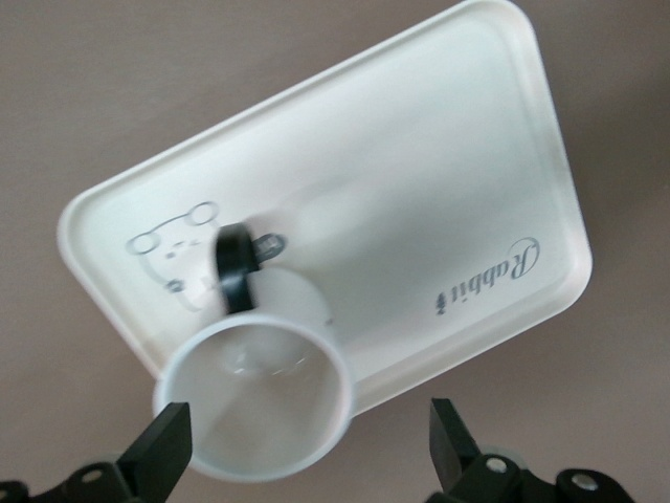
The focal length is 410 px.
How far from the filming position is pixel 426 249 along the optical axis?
0.282 meters

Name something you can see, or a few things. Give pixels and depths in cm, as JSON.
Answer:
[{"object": "cream tray", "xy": [440, 178], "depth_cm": 26.8}, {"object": "cup", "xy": [255, 403], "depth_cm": 26.2}]

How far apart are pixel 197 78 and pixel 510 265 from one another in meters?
0.242

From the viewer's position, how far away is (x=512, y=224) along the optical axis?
28.5 centimetres

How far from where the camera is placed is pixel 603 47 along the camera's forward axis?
25.9 cm

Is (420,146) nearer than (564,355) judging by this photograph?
Yes

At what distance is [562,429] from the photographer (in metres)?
0.348

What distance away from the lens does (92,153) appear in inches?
9.24

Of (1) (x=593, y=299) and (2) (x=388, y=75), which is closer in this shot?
(2) (x=388, y=75)

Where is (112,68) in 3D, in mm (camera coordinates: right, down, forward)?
(-126, -104, 223)

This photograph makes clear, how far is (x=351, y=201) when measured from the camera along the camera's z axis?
264 mm

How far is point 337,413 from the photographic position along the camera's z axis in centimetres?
21.9

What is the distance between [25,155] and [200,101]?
104mm

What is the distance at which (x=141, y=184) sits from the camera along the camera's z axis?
0.795 feet

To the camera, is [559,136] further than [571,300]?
No

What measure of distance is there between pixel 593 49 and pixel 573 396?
0.266 metres

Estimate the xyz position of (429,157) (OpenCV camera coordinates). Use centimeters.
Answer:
(5.9, -6.4, 26.3)

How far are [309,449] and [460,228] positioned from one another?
0.558 feet
